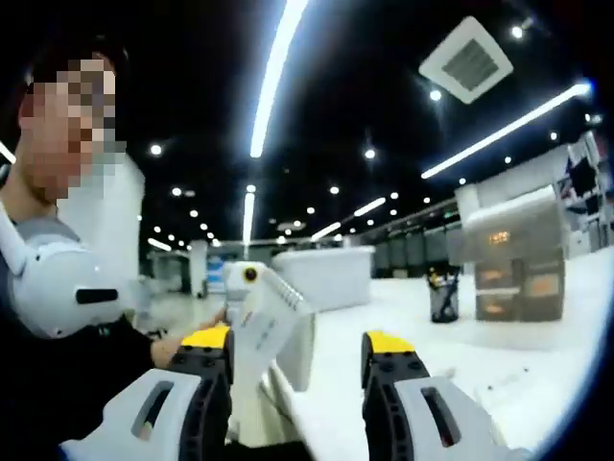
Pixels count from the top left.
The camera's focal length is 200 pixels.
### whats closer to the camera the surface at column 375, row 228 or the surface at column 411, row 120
surface at column 411, row 120

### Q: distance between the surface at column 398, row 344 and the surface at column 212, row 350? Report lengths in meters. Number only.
0.09

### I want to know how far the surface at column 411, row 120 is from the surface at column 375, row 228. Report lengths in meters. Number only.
3.71

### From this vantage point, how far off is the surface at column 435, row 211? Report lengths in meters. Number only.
4.66

